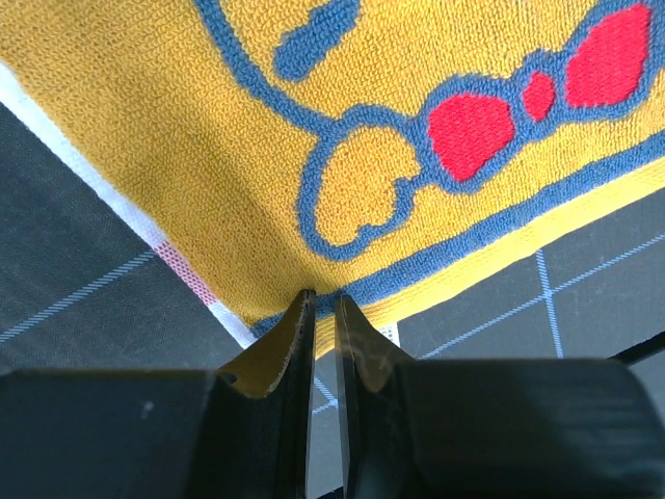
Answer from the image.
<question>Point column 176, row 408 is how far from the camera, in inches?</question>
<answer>1.3 inches</answer>
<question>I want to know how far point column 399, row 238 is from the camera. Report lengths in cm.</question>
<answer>13.8 centimeters</answer>
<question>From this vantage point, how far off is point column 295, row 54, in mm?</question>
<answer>102 millimeters</answer>
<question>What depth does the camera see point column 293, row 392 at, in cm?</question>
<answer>6.8 centimeters</answer>
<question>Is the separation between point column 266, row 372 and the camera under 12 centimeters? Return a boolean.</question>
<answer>true</answer>
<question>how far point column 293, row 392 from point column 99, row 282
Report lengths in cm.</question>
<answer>9.7 centimeters</answer>
